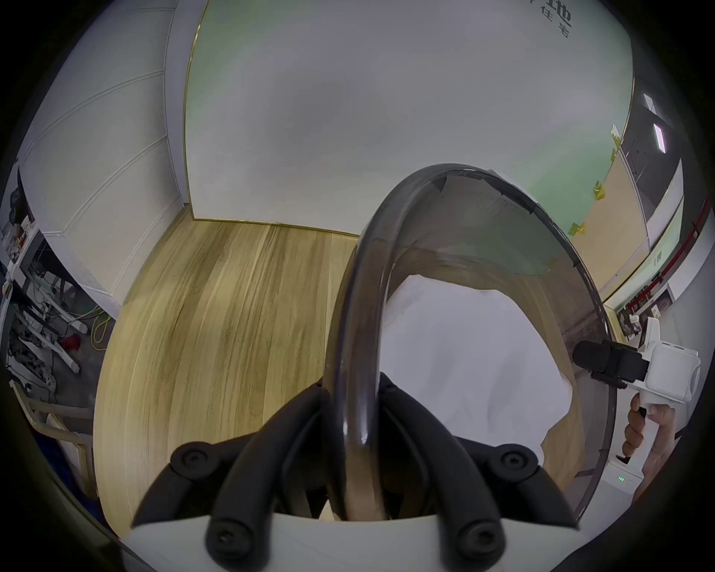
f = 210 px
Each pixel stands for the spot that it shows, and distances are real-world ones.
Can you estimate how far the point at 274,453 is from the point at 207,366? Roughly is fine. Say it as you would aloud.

twenty-nine centimetres

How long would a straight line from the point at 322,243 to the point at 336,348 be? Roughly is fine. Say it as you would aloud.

thirty-nine centimetres

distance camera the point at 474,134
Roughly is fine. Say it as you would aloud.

thirty-two centimetres

